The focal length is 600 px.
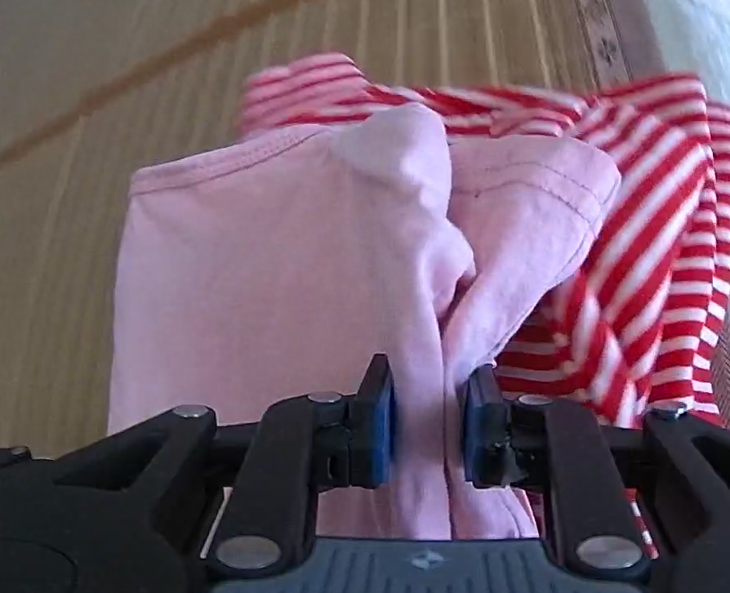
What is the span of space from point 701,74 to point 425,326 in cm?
20.5

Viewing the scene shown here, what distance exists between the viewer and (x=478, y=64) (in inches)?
12.60

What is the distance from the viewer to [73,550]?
0.190ft

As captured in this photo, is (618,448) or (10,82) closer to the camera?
(618,448)

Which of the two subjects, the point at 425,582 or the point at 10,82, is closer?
the point at 425,582

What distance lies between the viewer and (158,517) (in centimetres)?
6.7

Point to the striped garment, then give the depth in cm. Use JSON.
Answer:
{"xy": [645, 240], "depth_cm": 18.1}

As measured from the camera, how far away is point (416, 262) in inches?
5.82

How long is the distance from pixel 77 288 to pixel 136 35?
28.5 centimetres

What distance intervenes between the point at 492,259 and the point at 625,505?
93 millimetres

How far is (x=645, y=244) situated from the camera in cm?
18.1

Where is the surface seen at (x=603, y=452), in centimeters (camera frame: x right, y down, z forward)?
(3.3, 2.2, 8.0)

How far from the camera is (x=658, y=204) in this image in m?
0.184

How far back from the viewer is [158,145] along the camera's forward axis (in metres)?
0.452

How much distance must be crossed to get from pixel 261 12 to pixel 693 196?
38.4 centimetres

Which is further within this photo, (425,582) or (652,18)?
(652,18)

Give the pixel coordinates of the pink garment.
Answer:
(287,273)

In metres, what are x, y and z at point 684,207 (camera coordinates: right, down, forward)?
(0.107, -0.029, 0.184)

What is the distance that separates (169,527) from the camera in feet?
0.230
